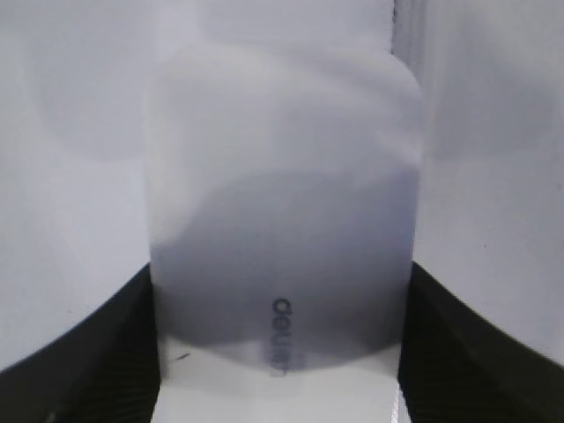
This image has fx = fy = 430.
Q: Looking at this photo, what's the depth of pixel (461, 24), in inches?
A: About 12.4 in from the camera.
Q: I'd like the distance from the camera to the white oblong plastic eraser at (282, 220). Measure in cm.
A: Roughly 9.7 cm from the viewpoint.
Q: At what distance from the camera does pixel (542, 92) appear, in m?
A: Pixel (542, 92) sits about 0.325 m away.
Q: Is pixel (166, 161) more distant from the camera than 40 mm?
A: Yep
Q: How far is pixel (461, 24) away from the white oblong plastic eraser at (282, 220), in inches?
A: 11.2 in
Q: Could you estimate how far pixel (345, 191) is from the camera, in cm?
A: Roughly 9.6 cm from the viewpoint.
